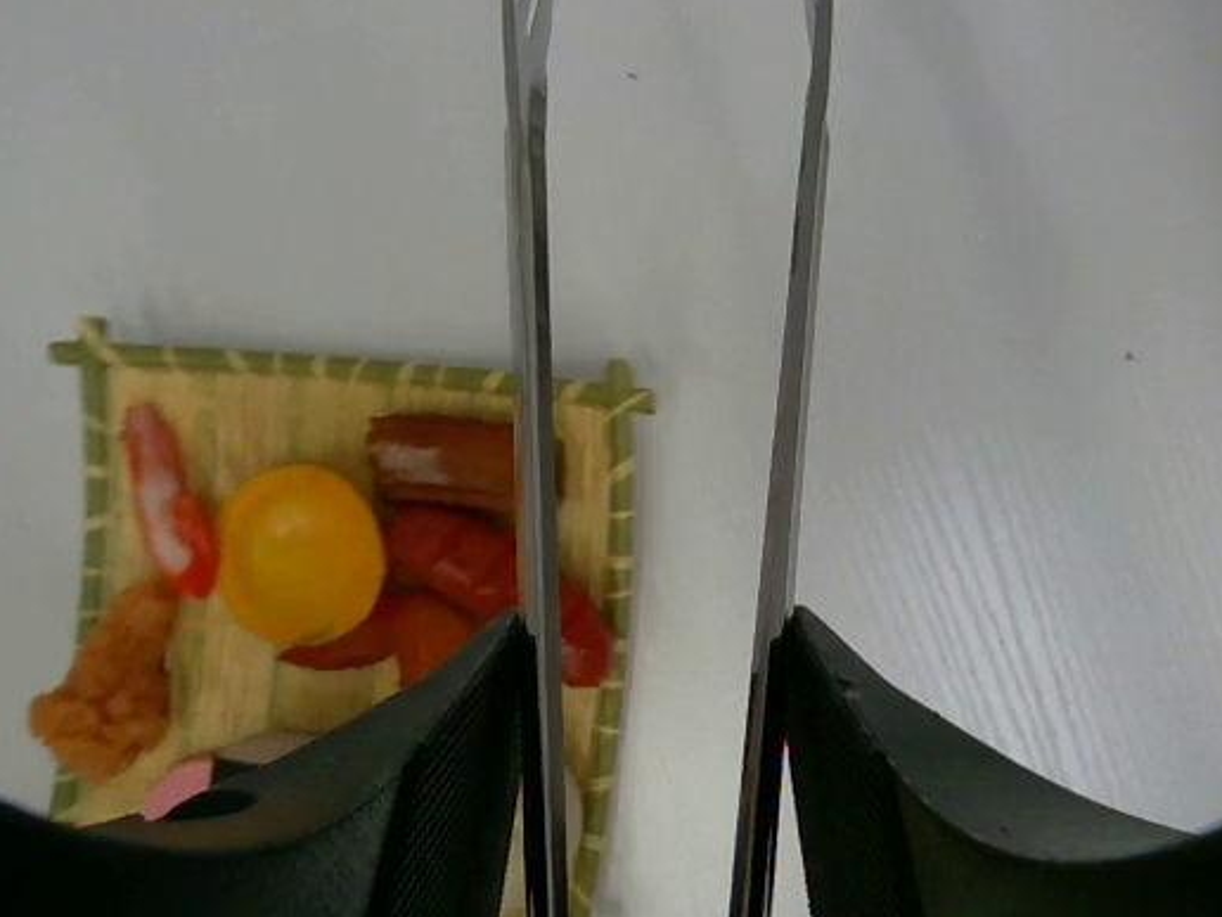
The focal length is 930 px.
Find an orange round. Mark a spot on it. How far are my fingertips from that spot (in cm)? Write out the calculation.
Where the fingertips would meet: at (651, 615), depth ≈ 14.9 cm
Orange round: at (299, 534), depth ≈ 31.9 cm
Ahead = object depth - fingertip depth = 31.9 - 14.9 = 17.0 cm
Right of the fingertips ≈ -12.6 cm
Down from the fingertips ≈ -0.5 cm
Distance = √(ahead² + right² + down²) = √(17.0² + (-12.6)² + (-0.5)²) = 21.2 cm
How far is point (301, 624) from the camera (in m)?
0.322
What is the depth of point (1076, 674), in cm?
32.6
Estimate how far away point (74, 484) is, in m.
0.365
